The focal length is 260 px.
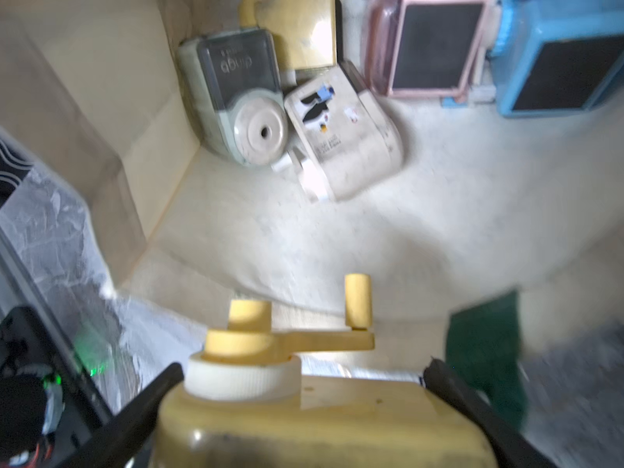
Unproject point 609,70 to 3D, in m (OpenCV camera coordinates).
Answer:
(0.170, -0.087, 0.150)

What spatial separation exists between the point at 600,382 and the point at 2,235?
1.890 ft

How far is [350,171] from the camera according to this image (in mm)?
184

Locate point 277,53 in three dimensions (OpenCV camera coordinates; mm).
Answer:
(-26, -127, 195)

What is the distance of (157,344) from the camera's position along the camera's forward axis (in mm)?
236

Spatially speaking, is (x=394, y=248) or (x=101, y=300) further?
(x=101, y=300)

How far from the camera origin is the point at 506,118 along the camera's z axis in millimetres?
195

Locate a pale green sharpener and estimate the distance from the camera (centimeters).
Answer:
(235, 93), 17.3 centimeters

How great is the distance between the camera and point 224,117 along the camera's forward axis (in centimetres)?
17.6

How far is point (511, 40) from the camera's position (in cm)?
16.3

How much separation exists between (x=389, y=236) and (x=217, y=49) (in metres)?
0.16

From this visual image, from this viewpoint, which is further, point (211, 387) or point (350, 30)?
point (350, 30)

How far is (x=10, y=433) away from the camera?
202 millimetres

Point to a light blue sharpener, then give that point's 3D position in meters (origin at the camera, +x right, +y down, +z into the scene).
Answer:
(576,61), at (0.151, -0.092, 0.150)

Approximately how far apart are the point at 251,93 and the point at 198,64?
0.113 ft

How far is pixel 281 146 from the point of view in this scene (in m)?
0.20

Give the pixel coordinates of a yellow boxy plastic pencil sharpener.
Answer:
[319,428]

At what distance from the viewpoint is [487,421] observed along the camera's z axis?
63 mm

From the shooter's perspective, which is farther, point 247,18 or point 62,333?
point 62,333

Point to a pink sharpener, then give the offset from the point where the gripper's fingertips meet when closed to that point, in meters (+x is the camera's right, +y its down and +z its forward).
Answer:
[428,48], offset (0.077, -0.162, 0.074)

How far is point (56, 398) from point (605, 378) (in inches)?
16.27

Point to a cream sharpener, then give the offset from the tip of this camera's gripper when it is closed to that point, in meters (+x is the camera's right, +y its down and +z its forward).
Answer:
(345, 133), offset (0.024, -0.115, 0.087)
